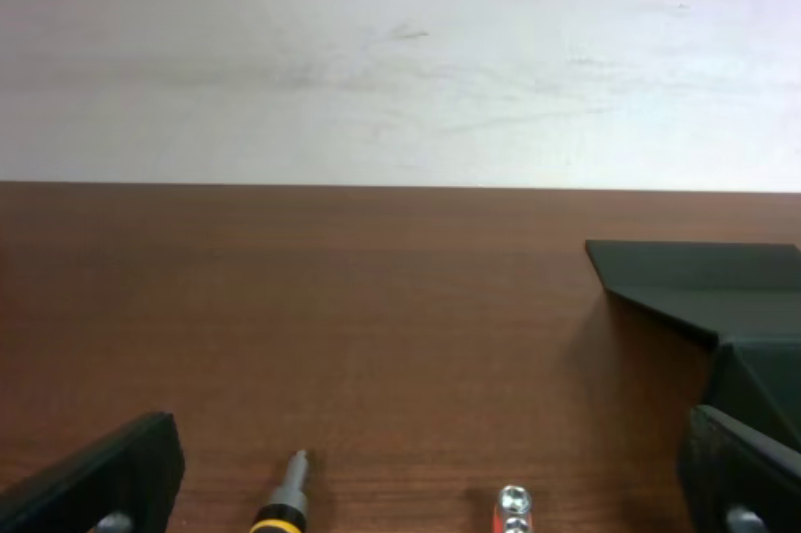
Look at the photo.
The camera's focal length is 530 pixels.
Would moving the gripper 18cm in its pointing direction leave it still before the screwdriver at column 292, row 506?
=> Nope.
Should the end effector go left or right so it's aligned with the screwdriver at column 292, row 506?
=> Left.
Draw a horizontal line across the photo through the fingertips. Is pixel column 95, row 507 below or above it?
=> Below.
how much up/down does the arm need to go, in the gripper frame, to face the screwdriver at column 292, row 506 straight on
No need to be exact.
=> Down by 14cm.
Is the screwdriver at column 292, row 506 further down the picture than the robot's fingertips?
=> Yep.
